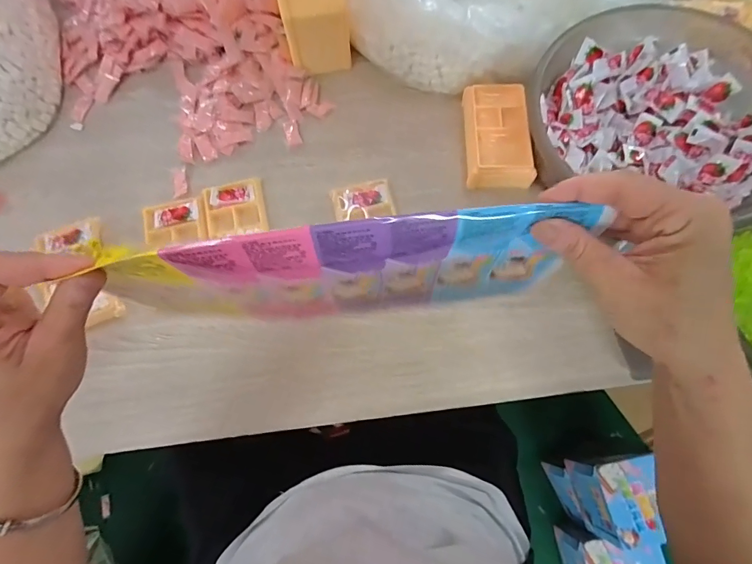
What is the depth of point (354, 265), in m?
0.262
